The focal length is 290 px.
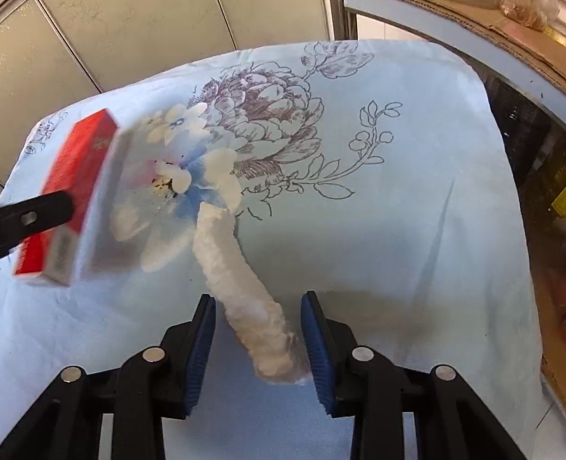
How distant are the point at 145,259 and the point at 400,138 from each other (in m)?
0.173

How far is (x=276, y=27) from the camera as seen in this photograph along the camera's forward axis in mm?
742

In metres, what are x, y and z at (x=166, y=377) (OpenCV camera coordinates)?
(-0.033, 0.043, 0.070)

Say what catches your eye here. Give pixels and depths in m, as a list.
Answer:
- long white foam strip (242, 293): 0.124 m

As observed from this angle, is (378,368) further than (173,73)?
No

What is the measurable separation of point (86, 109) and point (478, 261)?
375mm

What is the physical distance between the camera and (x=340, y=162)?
0.164 metres

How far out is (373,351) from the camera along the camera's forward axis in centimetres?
8.1

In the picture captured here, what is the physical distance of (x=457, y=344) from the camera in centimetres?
10.5

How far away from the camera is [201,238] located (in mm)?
143

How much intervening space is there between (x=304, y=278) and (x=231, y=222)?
51 mm

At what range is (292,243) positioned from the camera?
0.478 feet

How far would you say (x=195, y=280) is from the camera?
14.4cm

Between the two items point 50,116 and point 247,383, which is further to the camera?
point 50,116

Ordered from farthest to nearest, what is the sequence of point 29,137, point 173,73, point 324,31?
1. point 324,31
2. point 29,137
3. point 173,73

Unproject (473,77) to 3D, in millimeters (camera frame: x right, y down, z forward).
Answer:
(146, -112, 156)

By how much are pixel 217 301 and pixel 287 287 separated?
3.5 cm

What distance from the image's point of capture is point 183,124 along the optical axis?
0.207 meters
